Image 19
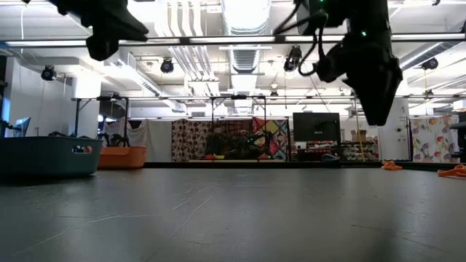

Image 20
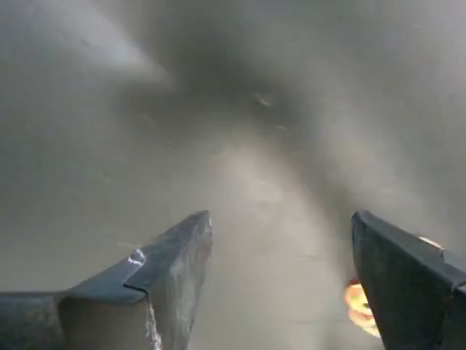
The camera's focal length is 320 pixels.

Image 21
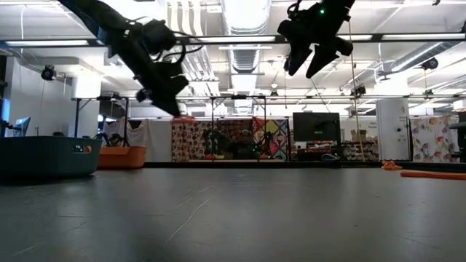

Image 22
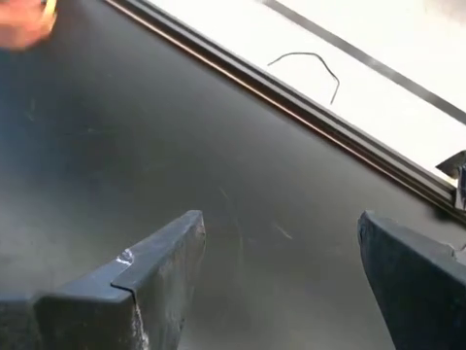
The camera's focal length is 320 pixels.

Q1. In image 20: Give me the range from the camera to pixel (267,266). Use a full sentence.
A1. Pixel (267,266) appears at a camera distance of 0.210 meters.

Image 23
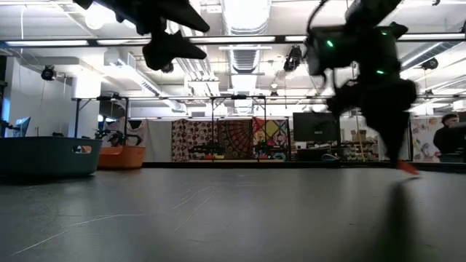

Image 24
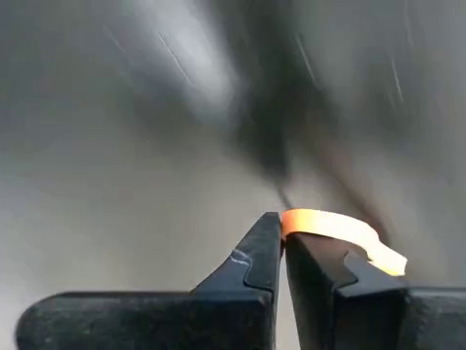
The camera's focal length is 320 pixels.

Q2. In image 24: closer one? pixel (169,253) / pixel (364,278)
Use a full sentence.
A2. Checking pixel (169,253) against pixel (364,278), the one with less depth is pixel (364,278).

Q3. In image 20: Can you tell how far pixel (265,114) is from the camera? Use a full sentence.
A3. The distance between the lens and pixel (265,114) is 0.174 meters.

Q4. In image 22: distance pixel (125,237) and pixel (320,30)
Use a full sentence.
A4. Taking depth into account, pixel (125,237) and pixel (320,30) are 1.652 meters apart.

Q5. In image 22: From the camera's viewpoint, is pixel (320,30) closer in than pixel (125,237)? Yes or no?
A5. no

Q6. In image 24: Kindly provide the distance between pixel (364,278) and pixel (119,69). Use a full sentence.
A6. A string stretched from pixel (364,278) to pixel (119,69) would measure 0.101 meters.

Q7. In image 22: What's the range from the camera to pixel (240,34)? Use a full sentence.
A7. The estimated depth of pixel (240,34) from the camera is 1.575 meters.

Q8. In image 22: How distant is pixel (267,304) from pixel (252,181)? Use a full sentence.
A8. The estimated distance from pixel (267,304) to pixel (252,181) is 0.127 meters.

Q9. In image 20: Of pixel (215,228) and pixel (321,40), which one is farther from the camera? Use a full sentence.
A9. Of the pair pixel (321,40) and pixel (215,228), the one farther out is pixel (215,228).

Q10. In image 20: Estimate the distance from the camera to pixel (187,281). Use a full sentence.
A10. The photo places pixel (187,281) at a depth of 0.080 meters.

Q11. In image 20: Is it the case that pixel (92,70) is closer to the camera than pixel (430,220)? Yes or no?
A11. yes

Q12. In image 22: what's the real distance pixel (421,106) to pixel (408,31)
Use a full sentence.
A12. Measured in 3D, the distance from pixel (421,106) to pixel (408,31) is 0.511 meters.

